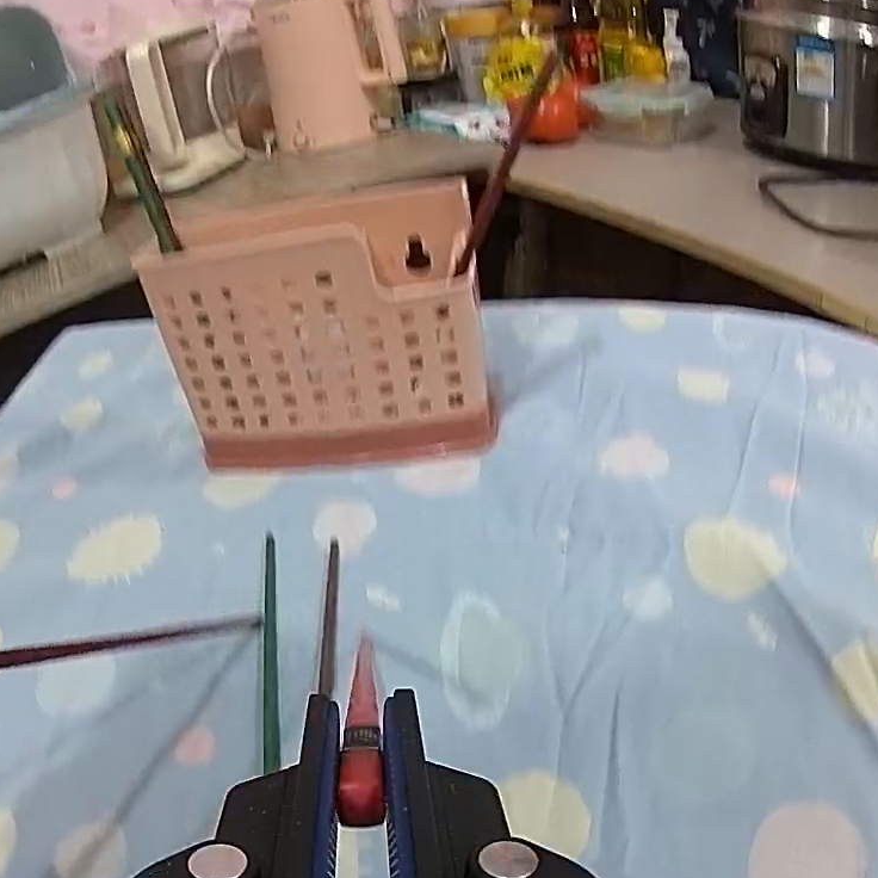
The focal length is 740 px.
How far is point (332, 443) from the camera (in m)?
0.441
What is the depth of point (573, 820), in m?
0.255
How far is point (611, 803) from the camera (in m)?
0.255
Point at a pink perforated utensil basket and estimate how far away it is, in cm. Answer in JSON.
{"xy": [309, 340], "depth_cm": 39.6}
